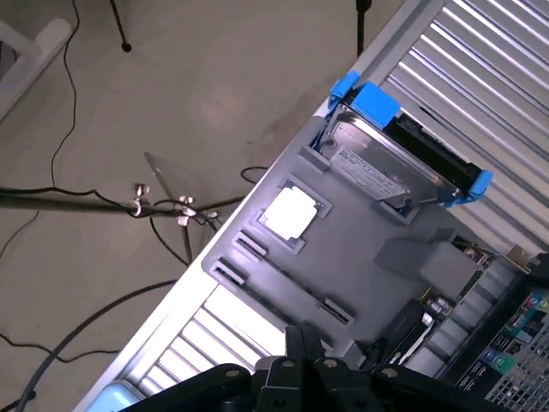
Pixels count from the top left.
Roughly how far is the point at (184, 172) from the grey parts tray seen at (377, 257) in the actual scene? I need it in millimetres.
994
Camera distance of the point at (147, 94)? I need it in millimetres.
1248
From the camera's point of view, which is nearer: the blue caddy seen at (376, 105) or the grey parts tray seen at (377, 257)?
blue caddy
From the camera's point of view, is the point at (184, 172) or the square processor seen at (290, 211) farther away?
point at (184, 172)
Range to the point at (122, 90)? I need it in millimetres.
1253
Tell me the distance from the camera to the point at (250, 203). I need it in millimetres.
358
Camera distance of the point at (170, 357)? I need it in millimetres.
363
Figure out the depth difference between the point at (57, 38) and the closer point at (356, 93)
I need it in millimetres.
1038
